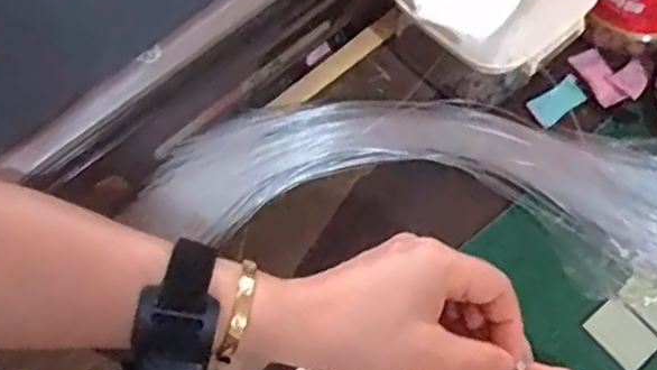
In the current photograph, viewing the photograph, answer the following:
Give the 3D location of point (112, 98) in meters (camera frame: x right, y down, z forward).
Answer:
(-0.119, -0.048, 0.378)

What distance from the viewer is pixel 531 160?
0.453 m

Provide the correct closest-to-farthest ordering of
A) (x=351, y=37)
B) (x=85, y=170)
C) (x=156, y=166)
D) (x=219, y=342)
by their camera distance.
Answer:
(x=219, y=342) → (x=85, y=170) → (x=156, y=166) → (x=351, y=37)

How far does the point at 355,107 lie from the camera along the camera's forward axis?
465 mm

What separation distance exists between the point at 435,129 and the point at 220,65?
14.7cm

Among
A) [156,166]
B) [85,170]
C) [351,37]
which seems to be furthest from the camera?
[351,37]

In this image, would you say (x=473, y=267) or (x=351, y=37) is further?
(x=351, y=37)

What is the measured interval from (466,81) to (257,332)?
0.241 m

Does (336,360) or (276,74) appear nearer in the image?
(336,360)

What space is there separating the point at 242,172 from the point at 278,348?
164 millimetres

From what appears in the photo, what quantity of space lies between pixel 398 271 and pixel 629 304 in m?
0.179

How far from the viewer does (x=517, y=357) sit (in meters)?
0.346

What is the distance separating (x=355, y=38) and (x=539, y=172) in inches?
6.43

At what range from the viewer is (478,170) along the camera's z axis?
0.458m

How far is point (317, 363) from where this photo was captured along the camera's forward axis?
0.321 meters

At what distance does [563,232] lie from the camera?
1.443 feet

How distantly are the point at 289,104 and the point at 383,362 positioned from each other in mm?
223

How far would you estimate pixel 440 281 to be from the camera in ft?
1.076

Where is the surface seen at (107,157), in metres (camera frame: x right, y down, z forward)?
(-0.129, -0.016, 0.399)

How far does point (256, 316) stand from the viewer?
0.315m

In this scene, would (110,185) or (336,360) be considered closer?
(336,360)

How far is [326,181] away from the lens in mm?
461

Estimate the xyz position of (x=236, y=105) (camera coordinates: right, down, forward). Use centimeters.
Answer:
(-6.2, -5.3, 46.5)
